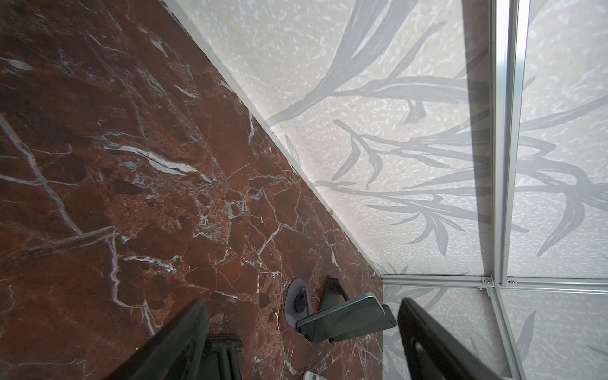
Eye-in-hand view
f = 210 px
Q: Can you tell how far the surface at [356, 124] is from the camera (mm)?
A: The depth is 437 mm.
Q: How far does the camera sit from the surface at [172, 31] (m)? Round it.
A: I'd say 0.31 m.
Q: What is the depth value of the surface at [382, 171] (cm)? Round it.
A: 51 cm or so.
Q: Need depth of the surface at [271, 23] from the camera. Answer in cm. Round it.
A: It's 34 cm away.
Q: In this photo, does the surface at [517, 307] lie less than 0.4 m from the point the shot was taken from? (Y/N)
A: N
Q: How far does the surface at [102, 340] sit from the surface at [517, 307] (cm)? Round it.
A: I get 103 cm.
